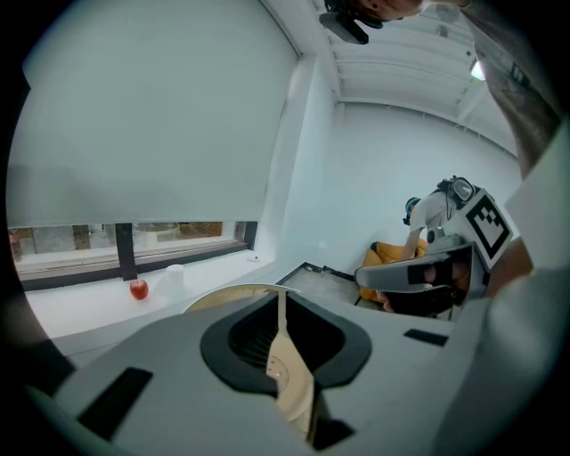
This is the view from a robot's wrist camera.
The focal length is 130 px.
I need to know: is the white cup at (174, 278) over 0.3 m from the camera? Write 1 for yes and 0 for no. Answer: 1
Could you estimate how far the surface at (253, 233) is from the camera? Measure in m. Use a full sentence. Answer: The surface at (253, 233) lies at roughly 1.16 m from the camera.
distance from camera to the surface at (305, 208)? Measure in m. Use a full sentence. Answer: The surface at (305, 208) appears at a camera distance of 1.39 m.
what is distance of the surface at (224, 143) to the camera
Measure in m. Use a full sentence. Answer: Looking through the camera, the surface at (224, 143) is about 0.64 m away.
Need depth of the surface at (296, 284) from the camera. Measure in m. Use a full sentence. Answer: In this image, the depth of the surface at (296, 284) is roughly 1.46 m.
